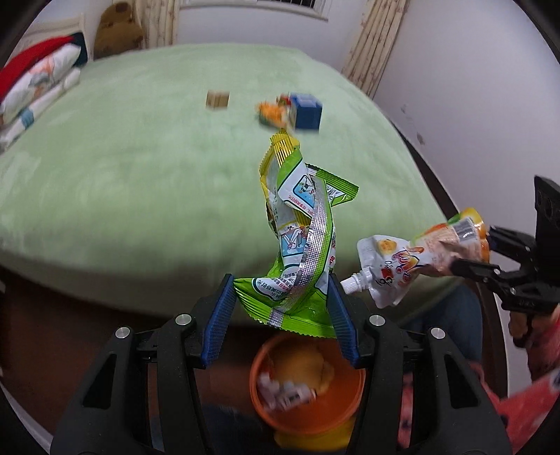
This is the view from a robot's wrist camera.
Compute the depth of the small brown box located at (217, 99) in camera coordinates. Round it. 37 cm from the camera.
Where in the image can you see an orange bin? (265, 391)
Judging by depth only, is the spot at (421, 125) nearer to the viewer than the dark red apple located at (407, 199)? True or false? No dark red apple in view, so I can't say.
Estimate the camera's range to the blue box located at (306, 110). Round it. About 33 cm from the camera.
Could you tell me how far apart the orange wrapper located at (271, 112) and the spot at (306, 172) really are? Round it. I'd say 29 cm.
